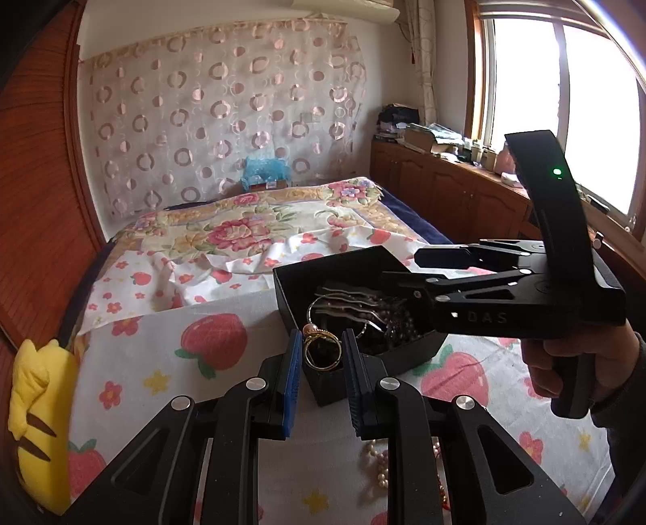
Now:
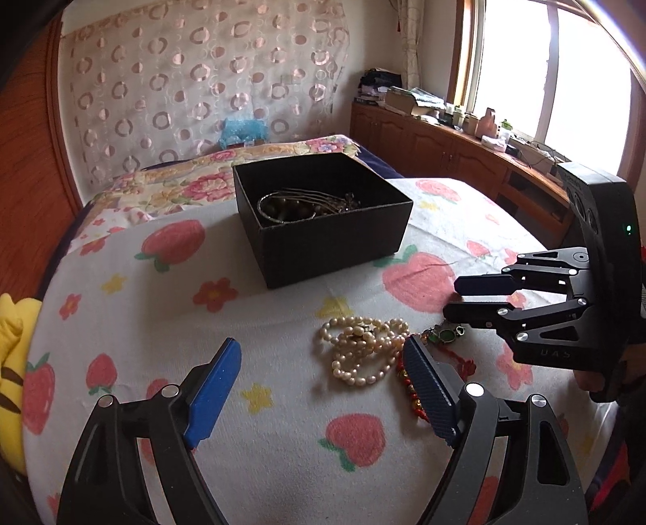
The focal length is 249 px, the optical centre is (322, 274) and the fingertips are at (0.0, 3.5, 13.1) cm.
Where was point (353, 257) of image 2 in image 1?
[395, 371]
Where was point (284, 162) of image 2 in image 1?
[325, 264]
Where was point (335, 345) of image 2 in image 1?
[380, 459]
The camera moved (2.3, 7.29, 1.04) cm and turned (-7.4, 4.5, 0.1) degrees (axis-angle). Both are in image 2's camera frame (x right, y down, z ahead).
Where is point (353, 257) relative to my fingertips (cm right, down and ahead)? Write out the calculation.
Same point in image 1: (395, 371)
Lens distortion: too large to triangulate
Estimated depth ≈ 20.3 cm
Right of the camera = (x − centre x) × depth ÷ focal length = (353 − 322) × 20.3 ÷ 249 = 2.5 cm
Down from the camera = (y − centre y) × depth ÷ focal length = (257 − 274) × 20.3 ÷ 249 = -1.4 cm
From the fingertips = (right, down, depth) − fingertips = (2.5, -1.4, 20.3) − (0.0, 3.5, 13.1) = (2.5, -4.9, 7.2) cm
Between the fingers? no
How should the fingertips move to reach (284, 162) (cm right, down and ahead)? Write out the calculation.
Same point in image 1: (325, 264)
Lens distortion: too large to triangulate
Estimated depth ≈ 24.2 cm
Right of the camera ≈ -4.0 cm
Down from the camera ≈ -11.8 cm
From the fingertips = (right, down, depth) − fingertips = (-4.0, -11.8, 24.2) − (0.0, 3.5, 13.1) = (-4.0, -15.3, 11.1) cm
Between the fingers? no
